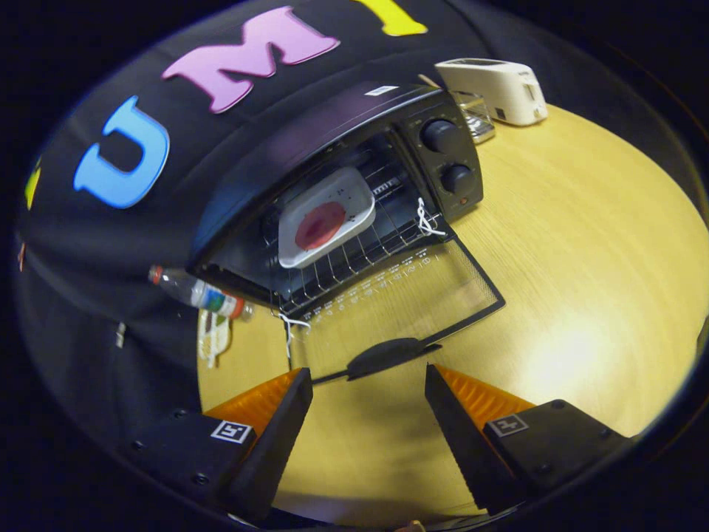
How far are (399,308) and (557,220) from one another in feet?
0.833

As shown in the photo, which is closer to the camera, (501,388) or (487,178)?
(501,388)

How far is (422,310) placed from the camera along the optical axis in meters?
0.255

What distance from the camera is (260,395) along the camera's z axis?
9.8cm

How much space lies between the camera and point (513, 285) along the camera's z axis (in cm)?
22.2

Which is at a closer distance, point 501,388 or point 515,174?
point 501,388

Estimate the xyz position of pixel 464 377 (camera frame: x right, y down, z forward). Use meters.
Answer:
(0.061, 0.073, 0.110)

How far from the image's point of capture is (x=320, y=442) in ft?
0.727

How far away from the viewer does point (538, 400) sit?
0.485 ft

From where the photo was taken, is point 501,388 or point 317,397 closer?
point 501,388

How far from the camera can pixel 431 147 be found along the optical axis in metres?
0.176

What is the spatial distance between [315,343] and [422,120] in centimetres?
30.6

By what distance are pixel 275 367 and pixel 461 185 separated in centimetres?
35.6

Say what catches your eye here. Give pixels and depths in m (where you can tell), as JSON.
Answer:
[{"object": "oven", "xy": [339, 185]}, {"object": "toaster", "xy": [495, 89]}, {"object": "bottle", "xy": [199, 294], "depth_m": 0.332}, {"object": "tray", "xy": [326, 216]}, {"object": "table", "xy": [575, 244]}]

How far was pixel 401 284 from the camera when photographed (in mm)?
278

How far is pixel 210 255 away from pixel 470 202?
293 mm

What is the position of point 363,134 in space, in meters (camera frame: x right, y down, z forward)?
(0.006, -0.121, 0.163)

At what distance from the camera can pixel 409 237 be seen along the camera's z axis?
251 mm
